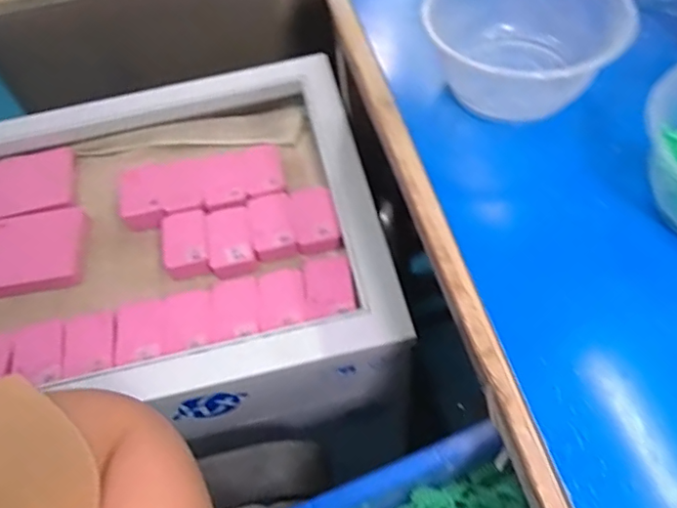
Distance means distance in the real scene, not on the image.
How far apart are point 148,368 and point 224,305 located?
90 mm

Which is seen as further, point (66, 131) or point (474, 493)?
point (66, 131)

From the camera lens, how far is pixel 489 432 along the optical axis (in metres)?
0.345

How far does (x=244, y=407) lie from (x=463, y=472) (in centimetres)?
23.6

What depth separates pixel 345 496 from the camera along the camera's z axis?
35.4cm

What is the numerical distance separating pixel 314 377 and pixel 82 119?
17.16 inches

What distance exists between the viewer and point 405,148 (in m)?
0.394

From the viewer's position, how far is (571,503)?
0.262 m

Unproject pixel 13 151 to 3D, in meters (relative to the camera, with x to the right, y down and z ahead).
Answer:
(-0.392, -0.123, 0.670)

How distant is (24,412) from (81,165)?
49.1 cm

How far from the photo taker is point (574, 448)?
27.4 centimetres

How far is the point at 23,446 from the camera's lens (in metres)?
0.245

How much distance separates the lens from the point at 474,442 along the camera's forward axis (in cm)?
34.5

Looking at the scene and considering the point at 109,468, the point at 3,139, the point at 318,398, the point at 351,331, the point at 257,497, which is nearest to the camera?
the point at 109,468

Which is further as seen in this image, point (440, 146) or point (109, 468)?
point (440, 146)

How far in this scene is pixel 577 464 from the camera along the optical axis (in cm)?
27.0

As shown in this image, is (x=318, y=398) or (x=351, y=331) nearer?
(x=351, y=331)

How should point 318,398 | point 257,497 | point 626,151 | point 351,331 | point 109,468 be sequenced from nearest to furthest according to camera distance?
point 109,468
point 626,151
point 257,497
point 351,331
point 318,398

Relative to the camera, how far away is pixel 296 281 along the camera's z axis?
538mm

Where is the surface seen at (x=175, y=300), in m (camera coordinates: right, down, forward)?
(-0.158, 0.045, 0.538)

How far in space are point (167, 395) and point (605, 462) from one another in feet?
1.145

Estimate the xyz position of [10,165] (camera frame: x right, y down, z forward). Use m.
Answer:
(-0.395, -0.107, 0.669)

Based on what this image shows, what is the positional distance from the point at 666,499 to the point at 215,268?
42.6 centimetres
